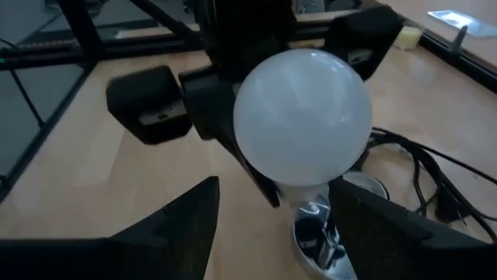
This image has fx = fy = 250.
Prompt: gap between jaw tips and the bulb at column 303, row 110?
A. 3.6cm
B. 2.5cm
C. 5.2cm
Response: A.

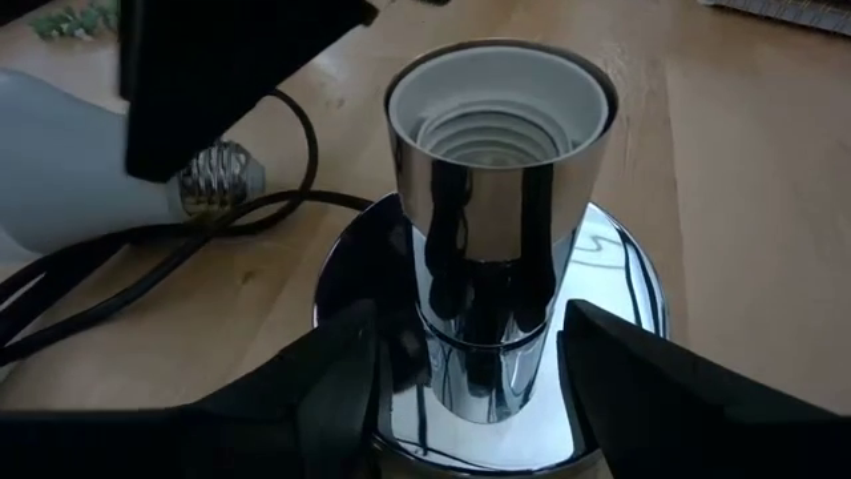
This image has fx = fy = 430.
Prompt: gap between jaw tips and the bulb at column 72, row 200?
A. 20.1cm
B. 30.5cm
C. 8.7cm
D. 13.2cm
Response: D.

